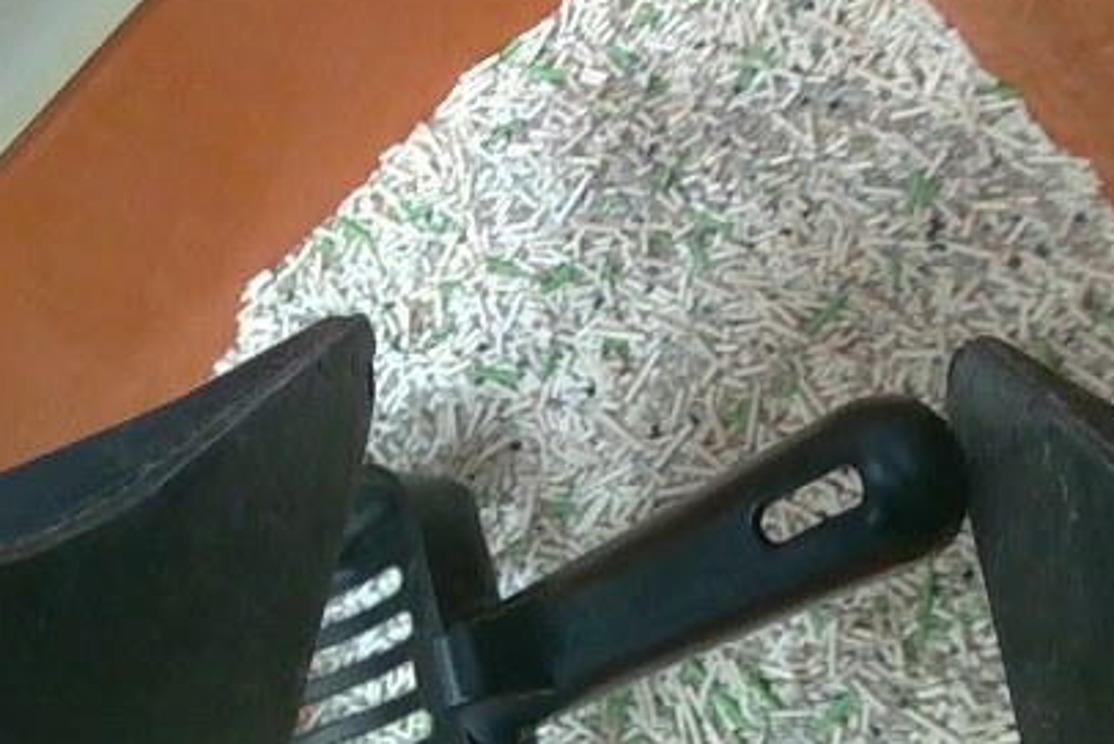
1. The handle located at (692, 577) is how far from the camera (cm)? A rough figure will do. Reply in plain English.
The distance from the camera to the handle located at (692, 577) is 15 centimeters.
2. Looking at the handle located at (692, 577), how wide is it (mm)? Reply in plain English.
The handle located at (692, 577) has a width of 20 millimeters.
